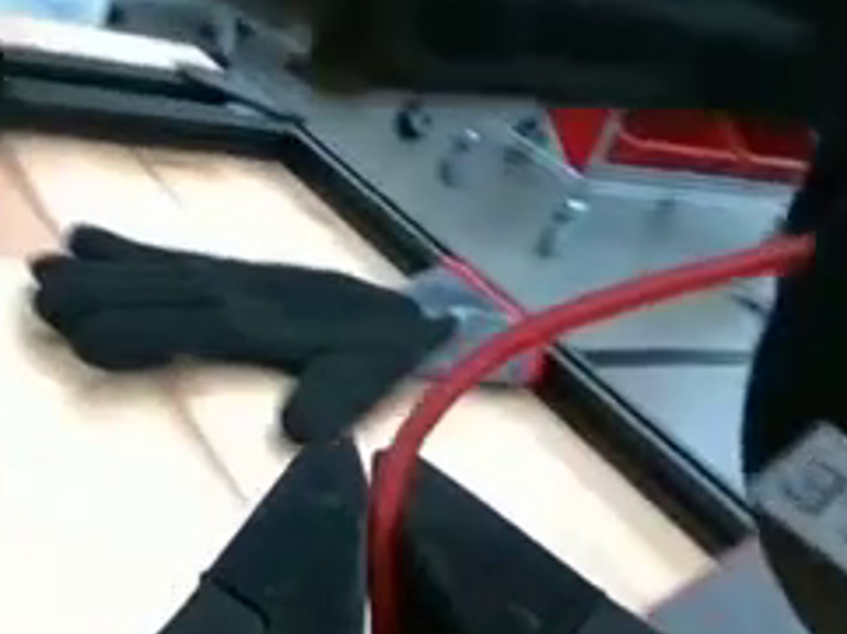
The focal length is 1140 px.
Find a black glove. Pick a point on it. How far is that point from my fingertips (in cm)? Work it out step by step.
Where the fingertips would meet: at (371, 489), depth ≈ 10.9 cm
Black glove: at (152, 306), depth ≈ 41.7 cm
Forward = object depth − fingertip depth = 41.7 − 10.9 = 30.8 cm
Right of the fingertips ≈ -5.0 cm
Down from the fingertips ≈ -1.5 cm
Total distance = √(forward² + right² + down²) = √(30.8² + (-5.0)² + (-1.5)²) = 31.2 cm
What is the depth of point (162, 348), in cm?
40.7
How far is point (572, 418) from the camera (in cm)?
48.2
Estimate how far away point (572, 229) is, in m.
3.247
